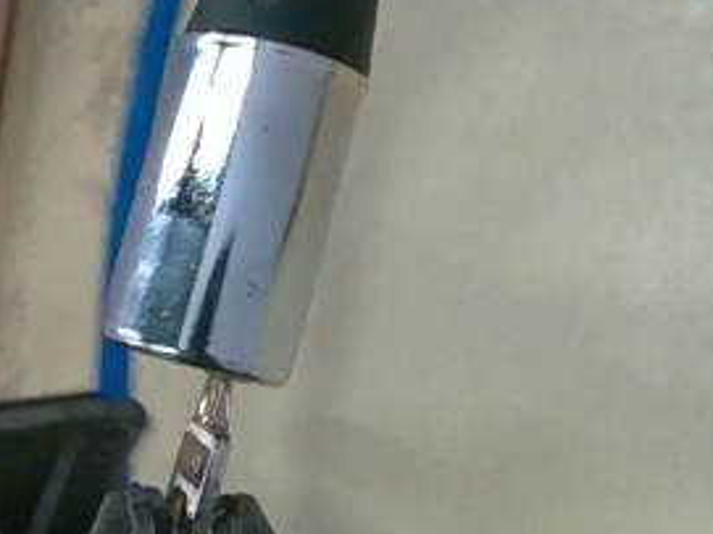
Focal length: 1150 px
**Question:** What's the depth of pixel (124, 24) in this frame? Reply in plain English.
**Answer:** The estimated depth of pixel (124, 24) from the camera is 52.6 cm.

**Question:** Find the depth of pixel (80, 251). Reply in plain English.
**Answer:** The estimated depth of pixel (80, 251) from the camera is 53.8 cm.

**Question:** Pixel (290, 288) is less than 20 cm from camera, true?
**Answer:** yes

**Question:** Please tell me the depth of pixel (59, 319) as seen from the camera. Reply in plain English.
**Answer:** Along the camera's viewing axis, pixel (59, 319) is 54.7 cm out.

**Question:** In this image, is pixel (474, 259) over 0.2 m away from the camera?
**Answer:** yes

